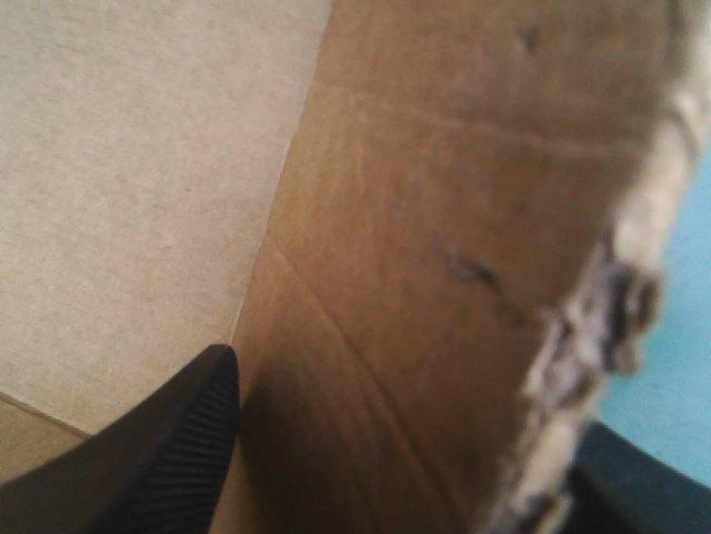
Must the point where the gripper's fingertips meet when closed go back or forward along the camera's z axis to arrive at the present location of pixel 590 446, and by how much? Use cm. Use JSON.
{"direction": "back", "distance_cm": 4.1}

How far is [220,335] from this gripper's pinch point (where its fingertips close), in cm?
6.5

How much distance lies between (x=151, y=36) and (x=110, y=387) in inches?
4.42

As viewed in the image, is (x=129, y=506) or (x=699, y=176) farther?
(x=699, y=176)

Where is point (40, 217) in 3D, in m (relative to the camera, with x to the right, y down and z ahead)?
(-0.103, -0.008, 0.181)

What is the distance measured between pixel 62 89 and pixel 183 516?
14.0 centimetres

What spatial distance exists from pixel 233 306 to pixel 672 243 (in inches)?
4.79

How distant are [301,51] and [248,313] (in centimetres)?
7.5

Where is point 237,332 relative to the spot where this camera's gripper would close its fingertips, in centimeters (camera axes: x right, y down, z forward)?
(-3.6, -0.5, 4.1)

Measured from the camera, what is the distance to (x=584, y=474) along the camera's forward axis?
2.93 inches

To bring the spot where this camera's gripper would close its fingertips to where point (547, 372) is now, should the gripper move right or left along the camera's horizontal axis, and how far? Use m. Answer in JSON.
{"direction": "right", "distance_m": 0.025}

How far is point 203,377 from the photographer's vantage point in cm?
10.1

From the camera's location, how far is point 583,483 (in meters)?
0.073

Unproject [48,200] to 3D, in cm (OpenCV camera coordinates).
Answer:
(-9.9, -1.3, 18.0)

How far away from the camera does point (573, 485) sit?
0.076 m

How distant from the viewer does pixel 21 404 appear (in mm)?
193

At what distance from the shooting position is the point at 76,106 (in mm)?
173

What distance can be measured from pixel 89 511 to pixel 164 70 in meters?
0.133

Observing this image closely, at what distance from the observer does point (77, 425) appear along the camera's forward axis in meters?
0.188

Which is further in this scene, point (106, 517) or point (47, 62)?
point (47, 62)

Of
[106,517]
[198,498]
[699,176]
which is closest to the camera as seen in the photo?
[106,517]

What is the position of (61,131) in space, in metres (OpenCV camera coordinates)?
(-0.093, -0.035, 0.176)

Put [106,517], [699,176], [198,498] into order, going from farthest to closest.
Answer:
[699,176] > [198,498] > [106,517]

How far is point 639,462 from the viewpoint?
7.8 centimetres

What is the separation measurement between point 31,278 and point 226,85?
9.4 centimetres

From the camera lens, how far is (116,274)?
0.581 feet

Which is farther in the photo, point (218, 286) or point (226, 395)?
point (218, 286)
